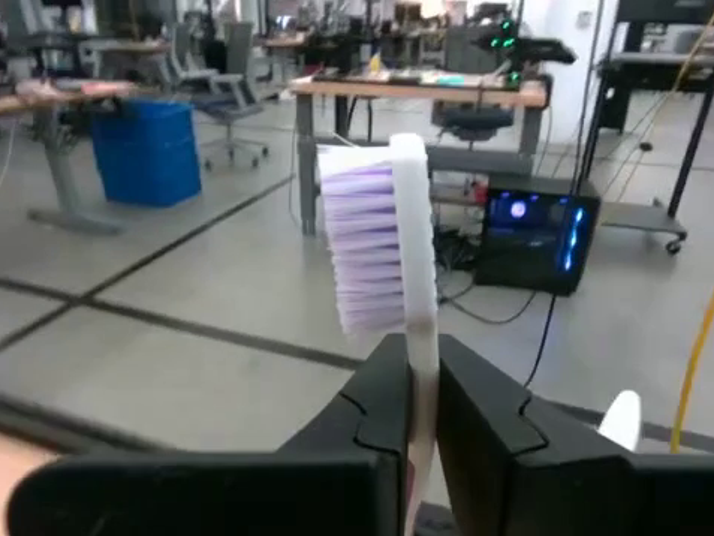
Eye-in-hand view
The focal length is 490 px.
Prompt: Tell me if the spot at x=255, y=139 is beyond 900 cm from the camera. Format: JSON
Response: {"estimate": false}

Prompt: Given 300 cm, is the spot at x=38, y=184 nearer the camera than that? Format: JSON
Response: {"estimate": false}

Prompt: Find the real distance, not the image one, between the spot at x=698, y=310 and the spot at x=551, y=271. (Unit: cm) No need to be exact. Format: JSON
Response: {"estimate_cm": 64}

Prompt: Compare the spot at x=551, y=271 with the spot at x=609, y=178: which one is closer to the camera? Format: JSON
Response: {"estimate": "spot at x=551, y=271"}

